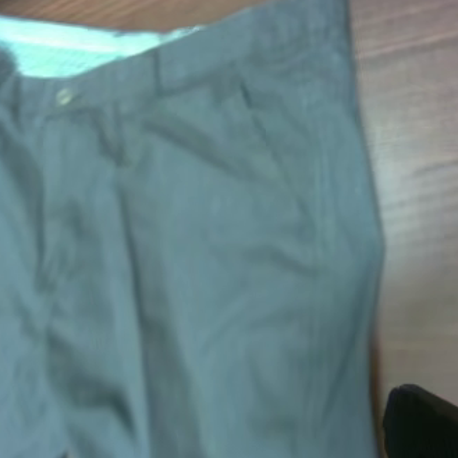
1. Lateral offset direction of the waistband relative to the TCP: left or right?
Right.
2. Lateral offset direction of the grey cloth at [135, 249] relative to the TCP: left or right?
Left.
3. If I'm looking through this camera, how far away is the grey cloth?
41.3 centimetres.
4. Would moving the gripper 70 centimetres in its pointing direction leave it still before the waistband?
Nope.
5. In the gripper's frame of reference, is the waistband up or down from the jaws' axis, and how much?
Up 8.0 centimetres.
